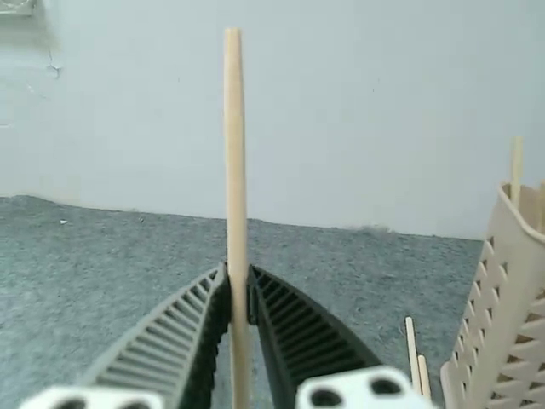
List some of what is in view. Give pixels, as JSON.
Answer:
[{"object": "chopstick", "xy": [416, 362]}]

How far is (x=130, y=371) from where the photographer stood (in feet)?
0.263

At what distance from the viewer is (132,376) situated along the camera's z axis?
0.262ft
